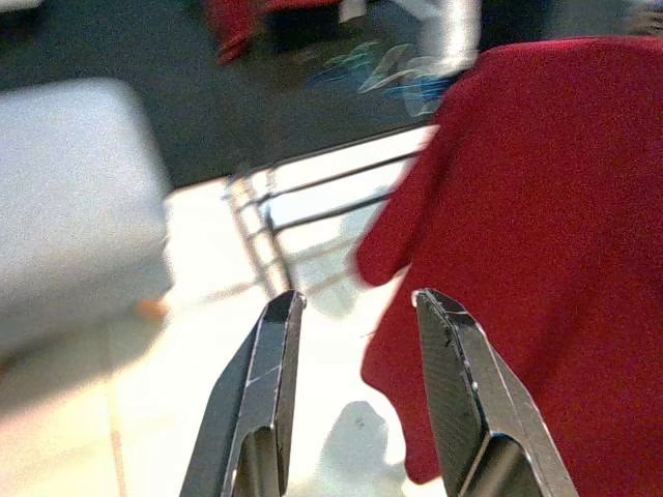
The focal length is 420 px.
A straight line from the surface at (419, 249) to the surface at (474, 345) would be 37.4 cm long.
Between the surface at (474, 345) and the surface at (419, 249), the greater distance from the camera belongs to the surface at (419, 249).
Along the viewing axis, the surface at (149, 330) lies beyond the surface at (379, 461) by 13.8 cm.
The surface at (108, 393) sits 86.5 cm from the camera.
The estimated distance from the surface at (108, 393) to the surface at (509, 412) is 98.2 cm.
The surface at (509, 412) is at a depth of 7.0 cm.
